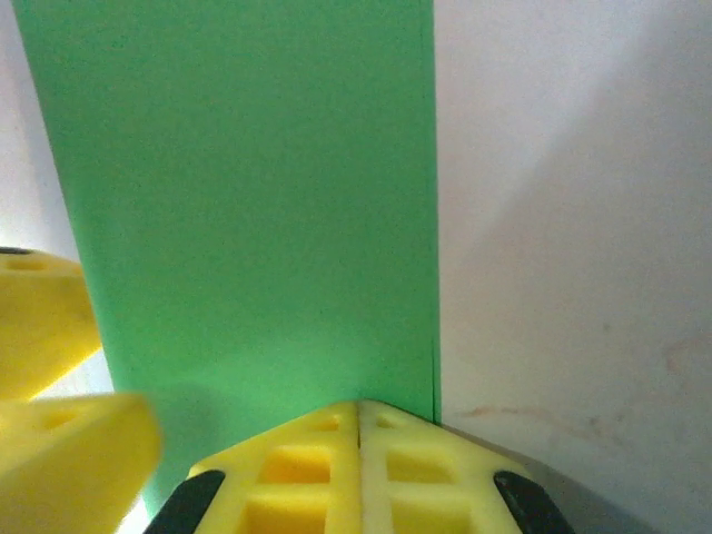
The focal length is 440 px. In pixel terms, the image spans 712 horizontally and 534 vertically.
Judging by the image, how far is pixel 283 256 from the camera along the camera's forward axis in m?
0.09

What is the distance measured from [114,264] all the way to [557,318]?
10.7 centimetres

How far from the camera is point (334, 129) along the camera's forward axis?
7.4cm

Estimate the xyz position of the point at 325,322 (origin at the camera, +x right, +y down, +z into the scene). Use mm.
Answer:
(-6, 11, 87)

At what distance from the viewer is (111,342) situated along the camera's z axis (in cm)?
13.0

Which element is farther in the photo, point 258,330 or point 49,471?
point 258,330

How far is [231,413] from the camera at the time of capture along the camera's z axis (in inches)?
4.44

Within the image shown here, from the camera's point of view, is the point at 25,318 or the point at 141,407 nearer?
the point at 141,407

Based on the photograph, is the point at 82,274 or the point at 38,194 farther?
the point at 38,194

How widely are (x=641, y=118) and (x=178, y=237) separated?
0.297 feet

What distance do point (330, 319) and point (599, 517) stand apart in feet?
0.18

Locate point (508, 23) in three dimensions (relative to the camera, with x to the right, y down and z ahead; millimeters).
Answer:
(20, -32, 56)

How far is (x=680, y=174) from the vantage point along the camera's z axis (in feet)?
0.16

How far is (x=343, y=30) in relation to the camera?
0.224ft

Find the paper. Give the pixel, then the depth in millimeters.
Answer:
[244,200], 89 millimeters

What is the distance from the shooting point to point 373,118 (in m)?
0.07

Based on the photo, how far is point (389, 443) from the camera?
7.2cm

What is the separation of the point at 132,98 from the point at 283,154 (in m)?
0.04
